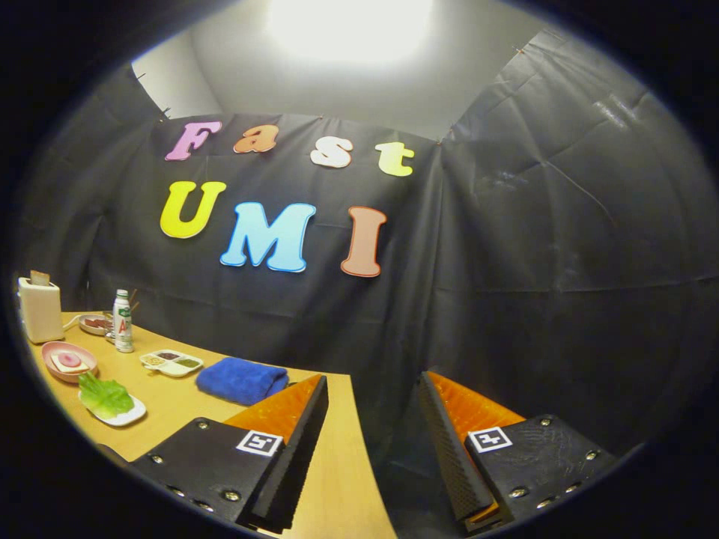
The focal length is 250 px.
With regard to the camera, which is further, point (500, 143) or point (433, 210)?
point (433, 210)

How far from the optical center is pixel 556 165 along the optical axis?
0.40 m

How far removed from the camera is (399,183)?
719 mm

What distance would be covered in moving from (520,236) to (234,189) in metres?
0.86

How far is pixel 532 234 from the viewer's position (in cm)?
48.3

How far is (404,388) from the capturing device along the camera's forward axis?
25.81 inches

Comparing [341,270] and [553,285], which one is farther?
[341,270]

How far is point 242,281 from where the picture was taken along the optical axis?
65.9 cm

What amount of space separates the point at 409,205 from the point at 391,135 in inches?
10.94

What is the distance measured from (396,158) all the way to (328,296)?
52.3 centimetres

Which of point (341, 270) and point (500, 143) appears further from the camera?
point (341, 270)

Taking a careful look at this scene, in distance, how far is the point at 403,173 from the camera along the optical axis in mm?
697

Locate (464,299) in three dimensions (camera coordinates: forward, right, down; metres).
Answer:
(0.609, 0.281, 0.089)

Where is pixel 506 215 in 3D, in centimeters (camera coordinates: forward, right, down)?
(52.7, 36.8, -16.3)

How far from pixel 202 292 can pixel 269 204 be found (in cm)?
37.2

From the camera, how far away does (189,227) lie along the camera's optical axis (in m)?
0.67

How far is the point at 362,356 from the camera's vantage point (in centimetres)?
66.5

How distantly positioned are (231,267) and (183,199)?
0.38 m

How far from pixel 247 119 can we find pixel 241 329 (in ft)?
2.95

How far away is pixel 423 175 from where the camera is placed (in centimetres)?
69.3

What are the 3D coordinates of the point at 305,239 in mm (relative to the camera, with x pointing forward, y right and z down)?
(689, -157, -98)
